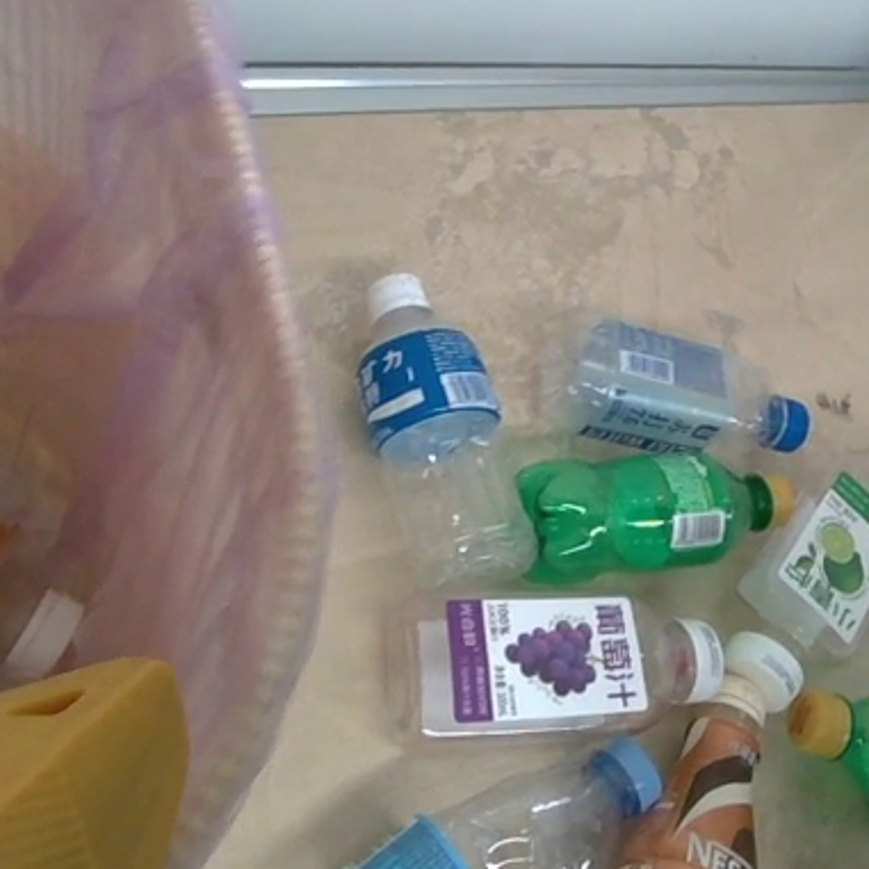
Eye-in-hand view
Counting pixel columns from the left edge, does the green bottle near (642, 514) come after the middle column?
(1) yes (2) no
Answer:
1
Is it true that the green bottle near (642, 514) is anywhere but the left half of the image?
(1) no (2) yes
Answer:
2
